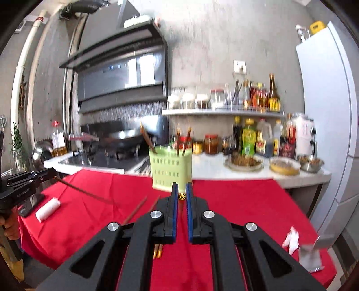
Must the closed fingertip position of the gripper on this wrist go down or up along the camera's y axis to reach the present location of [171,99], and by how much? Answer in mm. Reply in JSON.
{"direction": "up", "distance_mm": 373}

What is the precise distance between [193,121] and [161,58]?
51.2cm

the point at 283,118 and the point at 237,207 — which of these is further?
the point at 283,118

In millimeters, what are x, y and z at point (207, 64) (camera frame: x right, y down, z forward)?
(184, -615, 807)

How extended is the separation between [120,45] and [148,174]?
2.976 feet

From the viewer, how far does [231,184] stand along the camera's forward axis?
0.497m

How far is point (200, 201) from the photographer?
0.092 meters

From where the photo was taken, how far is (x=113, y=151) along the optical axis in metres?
0.781

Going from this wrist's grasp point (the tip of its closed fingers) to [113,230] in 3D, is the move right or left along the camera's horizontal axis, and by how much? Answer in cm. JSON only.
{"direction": "left", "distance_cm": 3.6}

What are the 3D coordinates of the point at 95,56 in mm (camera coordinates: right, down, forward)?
(-678, -768, 727)

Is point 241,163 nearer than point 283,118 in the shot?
Yes

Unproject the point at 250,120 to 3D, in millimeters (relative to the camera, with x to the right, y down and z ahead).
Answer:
(455, -213, 803)

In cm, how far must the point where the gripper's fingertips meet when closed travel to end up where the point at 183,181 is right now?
33.2

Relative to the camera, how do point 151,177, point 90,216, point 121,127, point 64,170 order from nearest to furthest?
point 90,216 < point 151,177 < point 64,170 < point 121,127

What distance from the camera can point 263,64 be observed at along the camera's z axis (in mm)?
720

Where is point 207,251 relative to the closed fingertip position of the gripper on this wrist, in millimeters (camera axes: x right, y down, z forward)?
(51, 164, 98)

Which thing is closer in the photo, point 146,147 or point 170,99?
point 170,99

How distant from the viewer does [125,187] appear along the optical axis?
0.497m

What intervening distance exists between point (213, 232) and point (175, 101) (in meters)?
0.848

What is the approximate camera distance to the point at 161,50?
0.765m

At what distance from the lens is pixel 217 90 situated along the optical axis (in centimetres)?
75.6

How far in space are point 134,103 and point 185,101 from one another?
16.51 inches

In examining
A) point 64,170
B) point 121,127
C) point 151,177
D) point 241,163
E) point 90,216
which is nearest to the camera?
point 90,216

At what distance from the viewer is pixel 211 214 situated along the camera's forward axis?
74 millimetres

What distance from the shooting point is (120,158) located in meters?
0.806

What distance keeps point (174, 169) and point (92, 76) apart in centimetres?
113.9

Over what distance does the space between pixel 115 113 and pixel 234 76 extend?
956 mm
